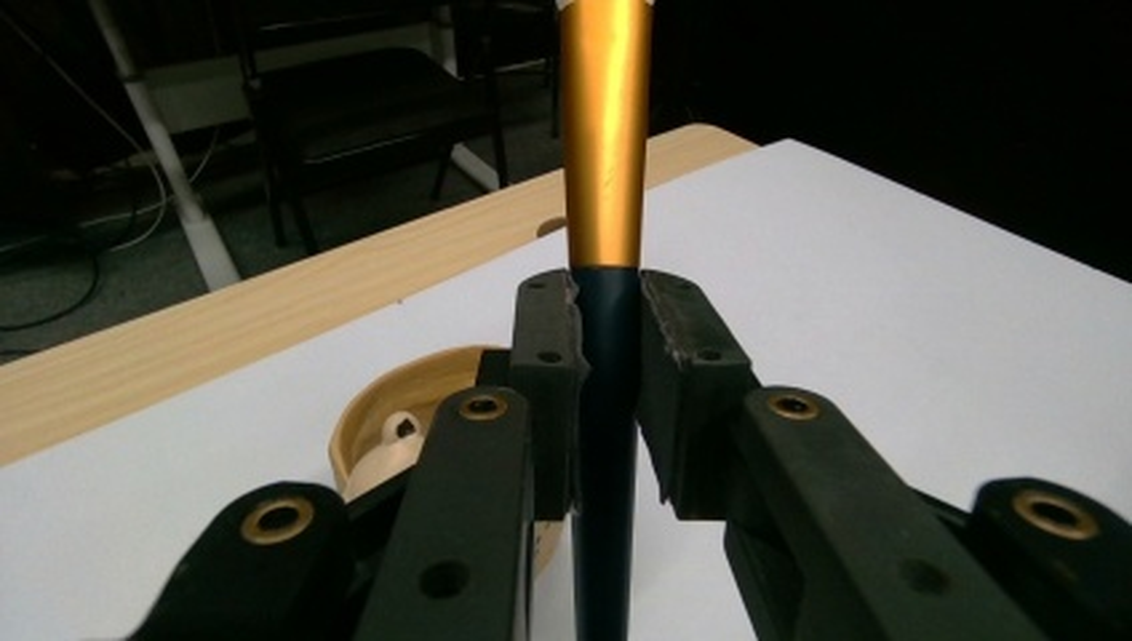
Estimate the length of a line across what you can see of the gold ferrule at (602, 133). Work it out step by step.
Real size ≈ 1.2 cm
Edge pixels: (564, 133), (644, 133)
Size in the image = 644 − 564 = 80 px
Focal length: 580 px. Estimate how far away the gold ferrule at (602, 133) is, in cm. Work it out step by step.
Depth = focal length × real size / size in the image = 580 × 1.2 / 80 = 8.7 cm
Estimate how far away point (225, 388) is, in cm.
29.1
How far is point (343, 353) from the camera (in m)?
0.311
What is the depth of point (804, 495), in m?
0.057
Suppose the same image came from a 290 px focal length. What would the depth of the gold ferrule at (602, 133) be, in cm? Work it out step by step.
Depth = focal length × real size / size in the image = 290 × 1.2 / 80 = 4.3 cm
